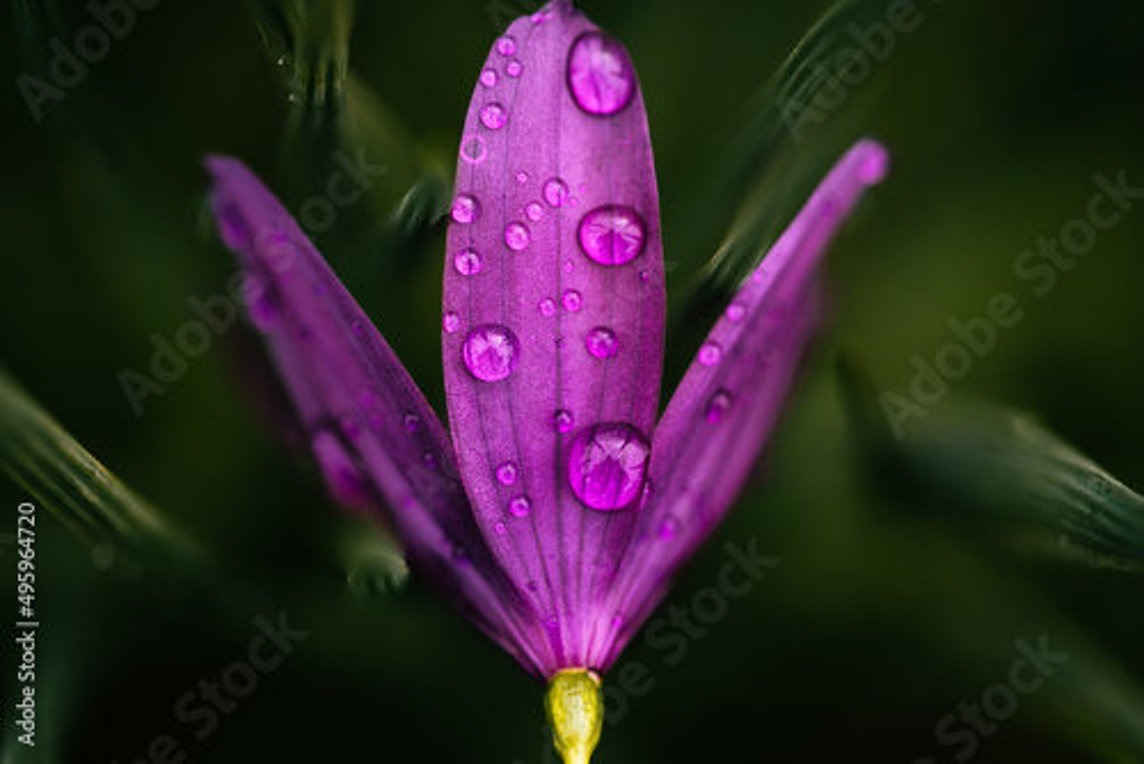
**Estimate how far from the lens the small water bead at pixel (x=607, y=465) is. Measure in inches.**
2.0 in

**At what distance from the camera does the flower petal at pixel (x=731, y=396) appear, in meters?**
0.051 m

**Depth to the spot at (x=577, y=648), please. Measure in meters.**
0.051 m

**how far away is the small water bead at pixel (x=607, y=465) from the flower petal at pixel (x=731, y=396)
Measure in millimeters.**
5 mm

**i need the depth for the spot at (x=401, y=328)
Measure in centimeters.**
6.5 cm

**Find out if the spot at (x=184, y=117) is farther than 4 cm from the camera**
yes

